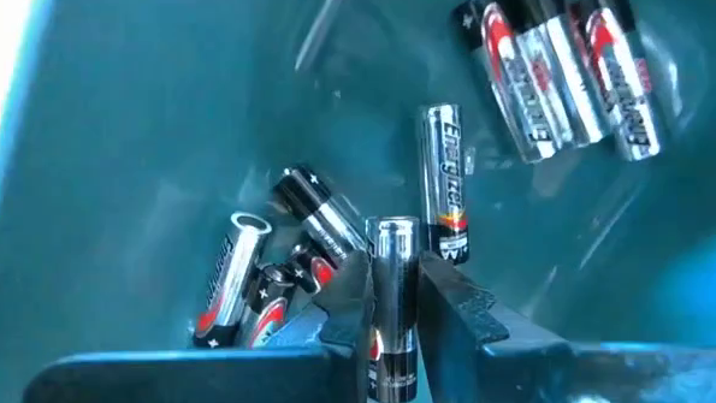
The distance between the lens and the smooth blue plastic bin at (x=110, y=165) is 0.131 meters.
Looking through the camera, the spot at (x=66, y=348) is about 0.151 meters away.
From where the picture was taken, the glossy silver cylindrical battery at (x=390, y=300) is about 0.095 meters away.
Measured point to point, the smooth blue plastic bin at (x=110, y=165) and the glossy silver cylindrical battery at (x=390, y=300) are 0.105 meters apart.
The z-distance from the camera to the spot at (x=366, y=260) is 0.099 meters.
